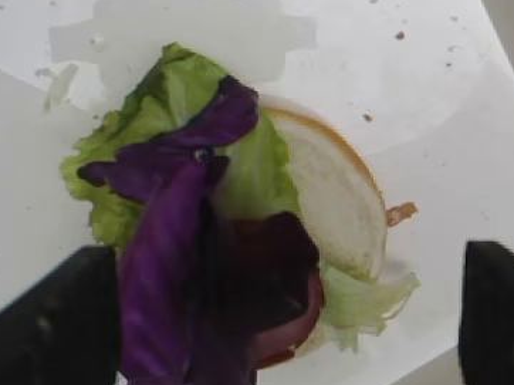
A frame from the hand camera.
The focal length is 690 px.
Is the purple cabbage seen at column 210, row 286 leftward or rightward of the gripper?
Left
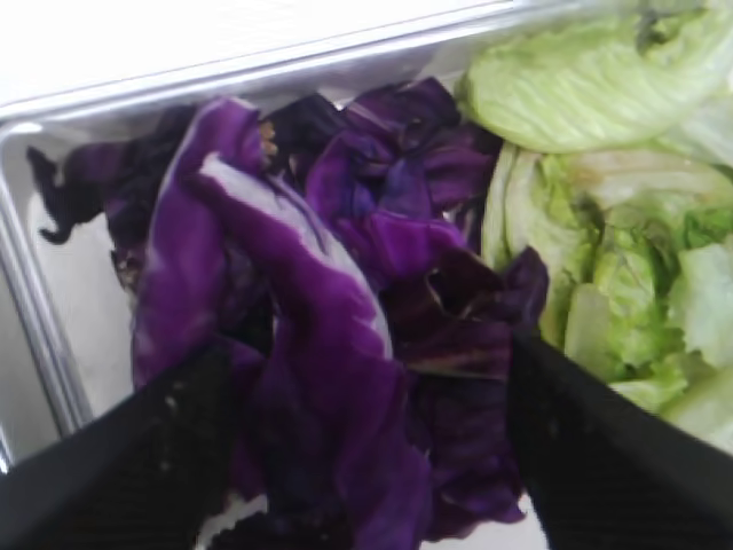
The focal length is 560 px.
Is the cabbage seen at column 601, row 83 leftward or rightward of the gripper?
Right
